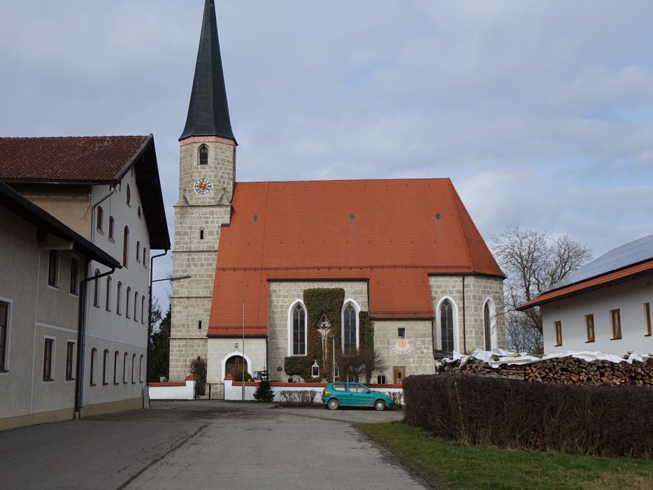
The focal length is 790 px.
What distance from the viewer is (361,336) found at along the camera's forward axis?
4969cm

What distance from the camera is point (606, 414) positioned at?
14089mm

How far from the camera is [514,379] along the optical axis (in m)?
14.3

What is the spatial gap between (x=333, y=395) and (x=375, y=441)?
1826cm

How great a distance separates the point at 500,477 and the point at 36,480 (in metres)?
5.94

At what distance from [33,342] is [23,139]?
9361mm

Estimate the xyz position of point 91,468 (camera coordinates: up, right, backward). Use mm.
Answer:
(-3137, -3300, -11030)

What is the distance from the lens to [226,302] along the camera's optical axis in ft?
165

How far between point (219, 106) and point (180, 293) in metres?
13.7

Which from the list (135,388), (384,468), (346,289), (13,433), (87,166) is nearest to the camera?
(384,468)

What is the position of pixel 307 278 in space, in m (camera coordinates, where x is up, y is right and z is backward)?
(-2.17, -1.20, -50.92)

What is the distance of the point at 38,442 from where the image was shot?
1461cm

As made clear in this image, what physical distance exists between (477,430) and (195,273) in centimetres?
4038

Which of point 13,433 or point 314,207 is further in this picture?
point 314,207

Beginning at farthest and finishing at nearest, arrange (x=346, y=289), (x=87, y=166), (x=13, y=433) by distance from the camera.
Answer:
(x=346, y=289) > (x=87, y=166) > (x=13, y=433)

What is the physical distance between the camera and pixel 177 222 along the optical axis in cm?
5380

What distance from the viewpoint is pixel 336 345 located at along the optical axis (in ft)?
163

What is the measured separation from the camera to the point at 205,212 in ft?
177

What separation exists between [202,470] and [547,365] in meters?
8.42

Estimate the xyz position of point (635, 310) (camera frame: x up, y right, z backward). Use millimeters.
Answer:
(-1965, 9343, -24012)

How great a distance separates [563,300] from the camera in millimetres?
29554

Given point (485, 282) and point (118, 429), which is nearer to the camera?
point (118, 429)
